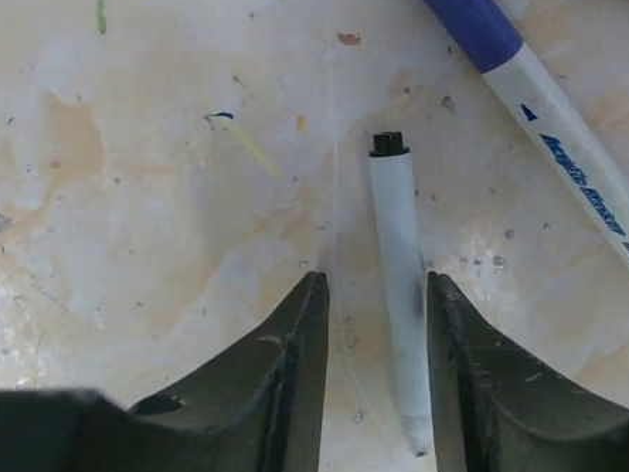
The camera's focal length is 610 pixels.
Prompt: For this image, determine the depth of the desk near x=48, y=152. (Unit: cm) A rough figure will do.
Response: The depth is 15 cm.

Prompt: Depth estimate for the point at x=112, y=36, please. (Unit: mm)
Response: About 140 mm.

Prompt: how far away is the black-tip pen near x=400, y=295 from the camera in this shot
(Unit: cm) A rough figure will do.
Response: The black-tip pen near x=400, y=295 sits about 15 cm away.

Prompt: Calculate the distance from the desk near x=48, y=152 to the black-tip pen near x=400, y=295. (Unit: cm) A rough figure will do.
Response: I'd say 9 cm.

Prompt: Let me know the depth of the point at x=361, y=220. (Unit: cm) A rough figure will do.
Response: Roughly 15 cm.

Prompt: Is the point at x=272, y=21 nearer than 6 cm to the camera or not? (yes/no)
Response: no

